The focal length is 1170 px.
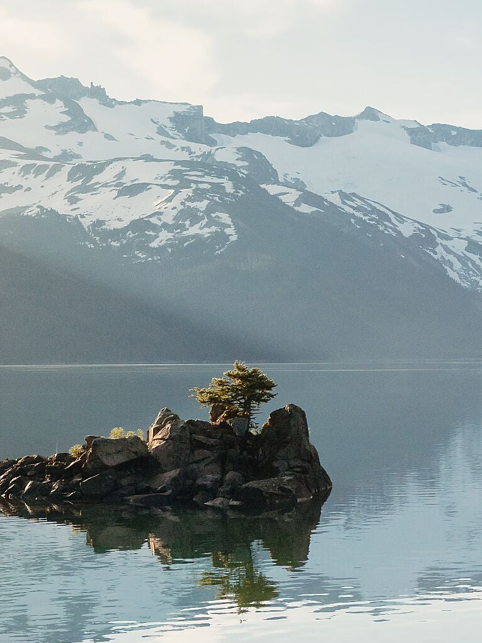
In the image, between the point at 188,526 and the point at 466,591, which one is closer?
the point at 466,591

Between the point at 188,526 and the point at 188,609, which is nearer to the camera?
the point at 188,609

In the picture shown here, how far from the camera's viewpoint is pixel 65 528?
75.7 m

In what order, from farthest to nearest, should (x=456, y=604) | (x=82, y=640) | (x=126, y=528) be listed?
(x=126, y=528) > (x=456, y=604) > (x=82, y=640)

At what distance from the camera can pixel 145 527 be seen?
76882 mm

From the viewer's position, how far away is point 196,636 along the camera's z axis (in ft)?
148

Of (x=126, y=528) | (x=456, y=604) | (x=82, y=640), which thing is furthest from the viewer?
(x=126, y=528)

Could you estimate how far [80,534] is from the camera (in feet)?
240

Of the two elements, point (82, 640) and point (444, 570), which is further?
point (444, 570)

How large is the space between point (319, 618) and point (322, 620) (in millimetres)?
422

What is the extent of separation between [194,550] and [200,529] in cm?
898

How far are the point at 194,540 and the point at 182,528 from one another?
18.5 ft

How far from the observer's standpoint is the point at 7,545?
222 feet

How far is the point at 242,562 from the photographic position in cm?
6310

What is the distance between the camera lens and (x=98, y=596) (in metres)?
53.1

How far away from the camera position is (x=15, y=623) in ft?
154

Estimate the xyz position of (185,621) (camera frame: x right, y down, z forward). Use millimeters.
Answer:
(-2269, 12179, 47752)

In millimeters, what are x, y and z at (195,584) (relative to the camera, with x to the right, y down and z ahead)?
(-2194, 12595, 56295)

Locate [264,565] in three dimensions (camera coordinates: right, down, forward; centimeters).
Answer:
(122, 1279, 6191)

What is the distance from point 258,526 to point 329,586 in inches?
839

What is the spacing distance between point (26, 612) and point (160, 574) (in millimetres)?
11178

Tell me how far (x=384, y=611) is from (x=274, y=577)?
956cm

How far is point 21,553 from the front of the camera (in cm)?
6451
